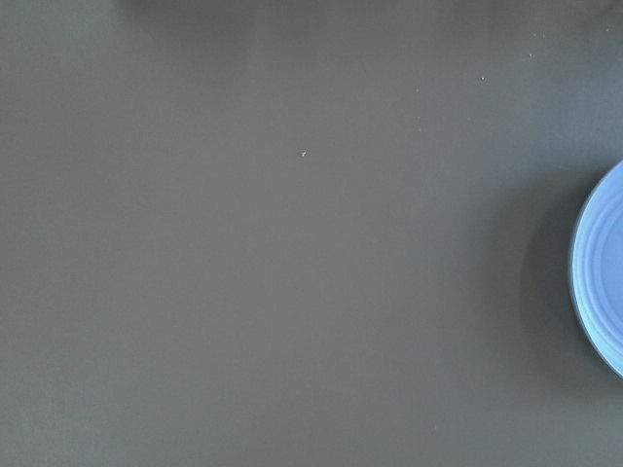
How far away from the viewer does the surface at (548, 22) sit in cm?
40.1
What's the z-distance of the surface at (233, 329) from the camera in cm?
37.9
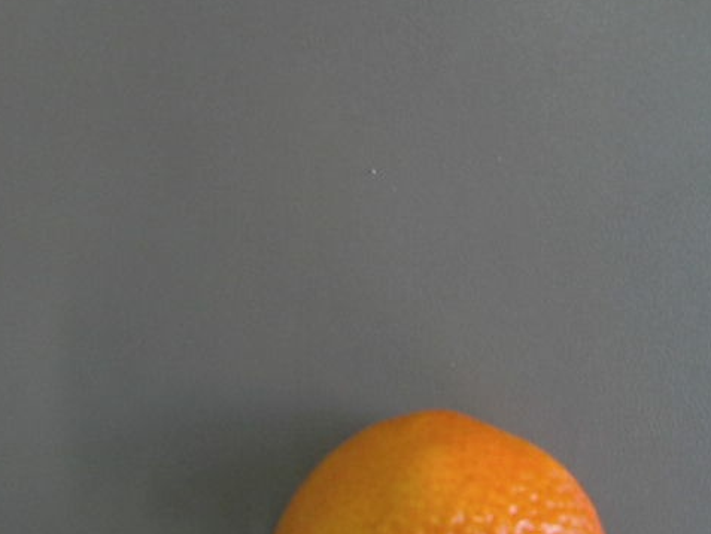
How far away from the viewer does the surface at (498, 415) sit in cm?
17.5
What's the z-distance of the surface at (380, 375) from the camera in cm?
17.8
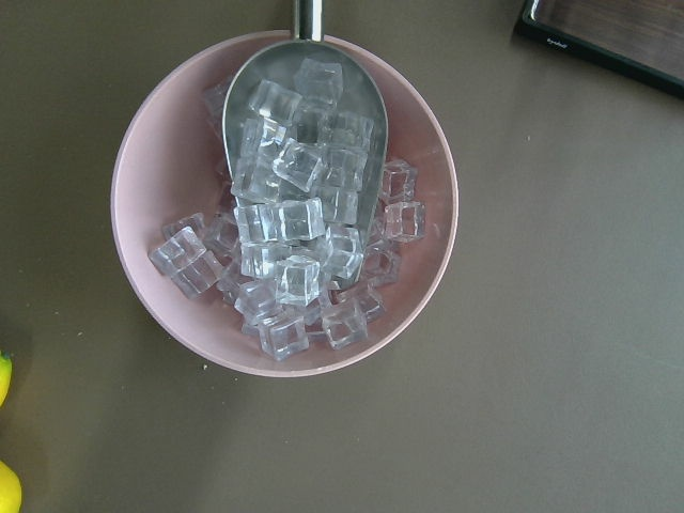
How far away from the viewer does the surface at (595, 43) sit in cm?
38.0
What's the z-distance of the surface at (150, 475) from the camera in cm?
37.6
